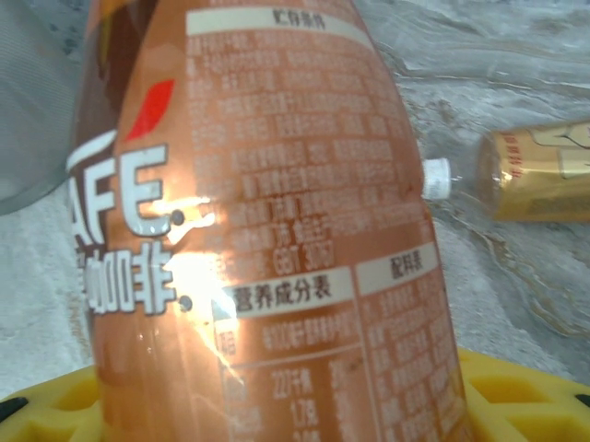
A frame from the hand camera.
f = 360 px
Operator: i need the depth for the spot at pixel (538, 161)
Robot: Approx. 0.227 m
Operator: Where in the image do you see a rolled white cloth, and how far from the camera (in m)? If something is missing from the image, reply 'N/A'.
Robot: N/A
